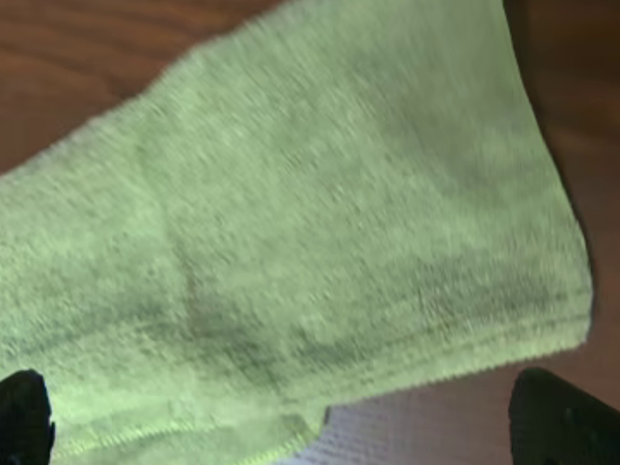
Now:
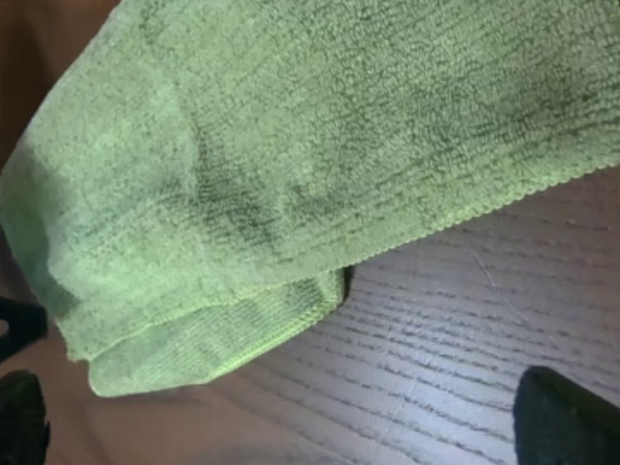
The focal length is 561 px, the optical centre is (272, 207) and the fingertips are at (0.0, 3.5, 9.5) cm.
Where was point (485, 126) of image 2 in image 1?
[484, 307]
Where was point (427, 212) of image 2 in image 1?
[432, 372]
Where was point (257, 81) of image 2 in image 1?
[268, 228]
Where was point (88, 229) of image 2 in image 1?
[28, 345]
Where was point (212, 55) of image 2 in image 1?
[217, 193]
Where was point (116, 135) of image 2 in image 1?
[73, 244]
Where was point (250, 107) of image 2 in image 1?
[255, 250]
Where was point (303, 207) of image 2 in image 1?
[313, 353]
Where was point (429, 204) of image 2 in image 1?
[435, 365]
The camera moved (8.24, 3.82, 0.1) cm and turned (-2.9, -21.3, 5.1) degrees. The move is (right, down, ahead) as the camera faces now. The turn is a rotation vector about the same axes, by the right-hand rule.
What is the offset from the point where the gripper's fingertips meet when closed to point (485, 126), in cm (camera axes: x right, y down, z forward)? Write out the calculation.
Match in image 1: (484, 307)
Lens distortion: small
Without the rotation = (484, 307) rotated by (2.9, 21.3, -5.1) degrees = (784, 265)
Shift in x = 784 − 485 = 299 px
Pixels from centre = 784 − 272 = 512 px
Depth = (focal length × move right − pixels from centre × move ahead) ÷ shift = (561 × 8.24 − 512 × 0.1) ÷ 299 = (4622.64 − 51.2) ÷ 299 = 4571.44 ÷ 299 = 15.3 cm
Right of the camera = (x − centre x) × depth ÷ focal length = (485 − 272) × 15.3 ÷ 561 = 5.8 cm
Down from the camera = (y − centre y) × depth ÷ focal length = (126 − 207) × 15.3 ÷ 561 = -2.2 cm
From the fingertips = (right, down, depth) − fingertips = (5.8, -2.2, 15.3) − (0.0, 3.5, 9.5) = (5.8, -5.7, 5.8) cm
Between the fingers? no
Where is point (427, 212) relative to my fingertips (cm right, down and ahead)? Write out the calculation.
Match in image 1: (432, 372)
Lens distortion: small
Without the rotation = (432, 372) rotated by (2.9, 21.3, -5.1) degrees = (710, 344)
Shift in x = 710 − 427 = 283 px
Pixels from centre = 710 − 272 = 438 px
Depth = (focal length × move right − pixels from centre × move ahead) ÷ shift = (561 × 8.24 − 438 × 0.1) ÷ 283 = (4622.64 − 43.8) ÷ 283 = 4578.84 ÷ 283 = 16.2 cm
Right of the camera = (x − centre x) × depth ÷ focal length = (427 − 272) × 16.2 ÷ 561 = 4.5 cm
Down from the camera = (y − centre y) × depth ÷ focal length = (212 − 207) × 16.2 ÷ 561 = 0.1 cm
From the fingertips = (right, down, depth) − fingertips = (4.5, 0.1, 16.2) − (0.0, 3.5, 9.5) = (4.5, -3.4, 6.7) cm
Between the fingers? no
